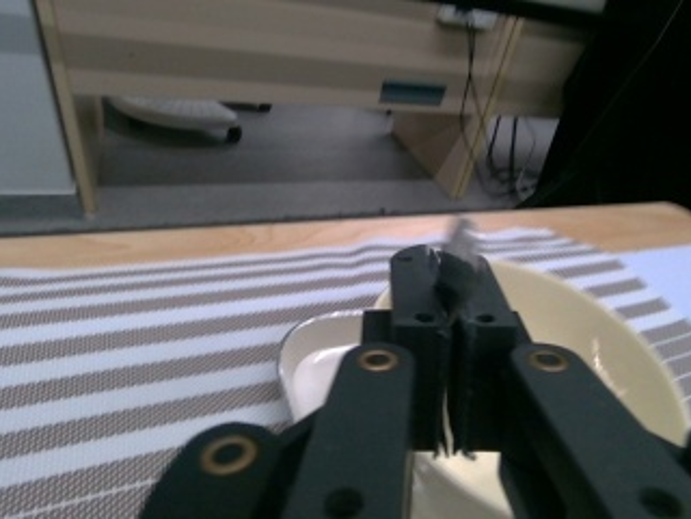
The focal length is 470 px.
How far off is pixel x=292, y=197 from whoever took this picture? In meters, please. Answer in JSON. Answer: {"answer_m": 1.51}
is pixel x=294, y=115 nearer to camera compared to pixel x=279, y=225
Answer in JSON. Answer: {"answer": false}
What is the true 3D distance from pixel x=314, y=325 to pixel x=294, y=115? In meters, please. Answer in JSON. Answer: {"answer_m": 1.91}
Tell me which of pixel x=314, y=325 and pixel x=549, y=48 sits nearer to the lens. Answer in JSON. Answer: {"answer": "pixel x=314, y=325"}
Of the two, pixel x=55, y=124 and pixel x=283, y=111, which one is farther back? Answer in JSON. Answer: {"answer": "pixel x=283, y=111"}
